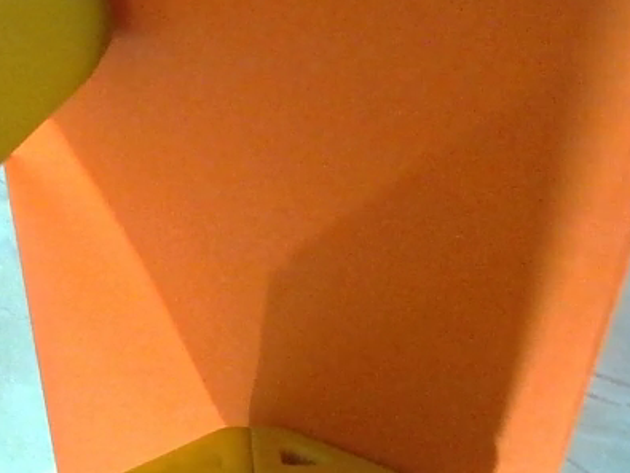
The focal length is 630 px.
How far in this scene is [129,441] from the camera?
0.371 feet

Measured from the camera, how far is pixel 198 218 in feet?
0.262

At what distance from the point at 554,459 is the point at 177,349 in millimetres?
53

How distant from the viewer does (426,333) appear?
0.219 ft

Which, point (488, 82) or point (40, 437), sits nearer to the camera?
point (488, 82)

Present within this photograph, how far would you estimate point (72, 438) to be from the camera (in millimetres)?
129

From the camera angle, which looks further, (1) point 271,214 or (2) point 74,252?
(2) point 74,252

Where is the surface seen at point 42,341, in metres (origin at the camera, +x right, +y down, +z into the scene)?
(-0.054, 0.021, 0.119)

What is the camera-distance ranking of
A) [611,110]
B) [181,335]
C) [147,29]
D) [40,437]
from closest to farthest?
[611,110] → [147,29] → [181,335] → [40,437]

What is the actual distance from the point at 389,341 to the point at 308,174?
2.0cm

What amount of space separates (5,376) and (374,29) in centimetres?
13.1

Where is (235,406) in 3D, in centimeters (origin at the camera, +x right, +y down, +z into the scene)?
(-1.2, 2.5, 9.0)

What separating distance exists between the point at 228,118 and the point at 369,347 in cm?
3.0

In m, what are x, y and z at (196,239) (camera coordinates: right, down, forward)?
(-0.016, 0.000, 0.081)

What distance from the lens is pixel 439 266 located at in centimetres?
6.3

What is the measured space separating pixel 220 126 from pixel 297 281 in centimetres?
2.0

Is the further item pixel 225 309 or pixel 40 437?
pixel 40 437

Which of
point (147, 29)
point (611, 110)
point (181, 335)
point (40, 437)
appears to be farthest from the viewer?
point (40, 437)

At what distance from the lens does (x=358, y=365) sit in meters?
0.074

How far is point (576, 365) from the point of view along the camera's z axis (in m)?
0.059

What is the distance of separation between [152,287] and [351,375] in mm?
34

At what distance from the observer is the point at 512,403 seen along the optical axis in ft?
0.211

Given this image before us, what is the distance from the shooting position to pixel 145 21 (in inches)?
2.79
